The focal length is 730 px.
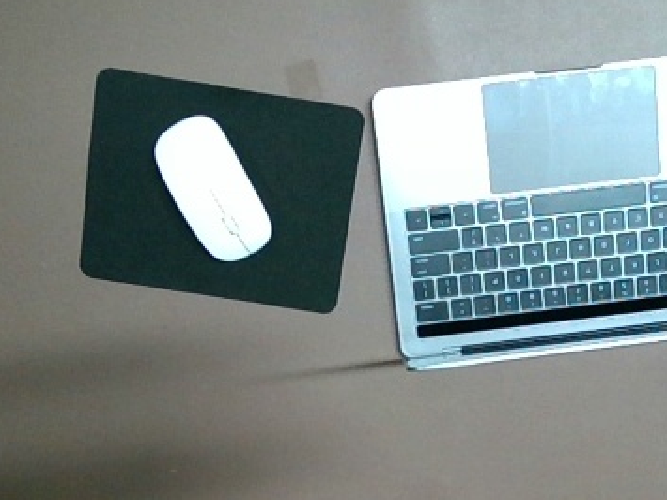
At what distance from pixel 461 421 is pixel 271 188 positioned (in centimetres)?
24.4

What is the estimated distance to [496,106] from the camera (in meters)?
0.565

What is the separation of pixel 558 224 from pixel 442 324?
0.396 feet

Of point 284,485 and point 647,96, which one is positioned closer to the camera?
point 647,96

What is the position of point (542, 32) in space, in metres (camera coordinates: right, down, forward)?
(0.160, -0.165, 0.565)

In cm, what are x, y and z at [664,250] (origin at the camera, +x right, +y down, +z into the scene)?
(26.4, 0.0, 56.6)

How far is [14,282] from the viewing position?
0.599 meters

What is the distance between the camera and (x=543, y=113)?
56.4 centimetres

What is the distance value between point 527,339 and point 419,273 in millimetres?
103

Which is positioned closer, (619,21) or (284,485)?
(619,21)

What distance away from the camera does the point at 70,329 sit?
60.0 cm

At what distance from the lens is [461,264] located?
574 mm

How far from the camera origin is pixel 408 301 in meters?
0.579

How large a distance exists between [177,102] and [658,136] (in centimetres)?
37.2

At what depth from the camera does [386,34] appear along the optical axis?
571mm

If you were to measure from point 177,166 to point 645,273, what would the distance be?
37.4 centimetres

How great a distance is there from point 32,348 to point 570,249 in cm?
44.0

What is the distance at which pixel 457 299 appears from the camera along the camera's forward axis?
0.577 metres

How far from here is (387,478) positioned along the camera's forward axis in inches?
23.46

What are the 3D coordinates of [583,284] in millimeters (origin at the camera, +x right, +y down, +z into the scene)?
(200, 28, 570)
